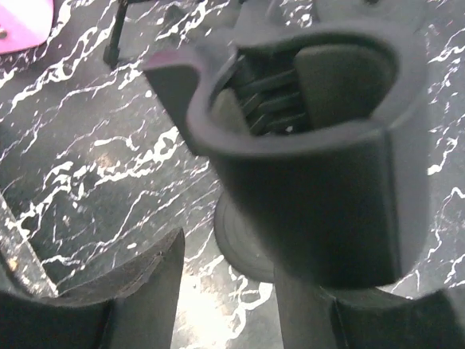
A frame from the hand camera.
Input: From fingertips to the pink box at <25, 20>, what's the distance in cm?
Output: 36.2 centimeters.
Input: Distance of the round-based stand at <236, 241> from the lens in cm?
Output: 29.8 centimeters.
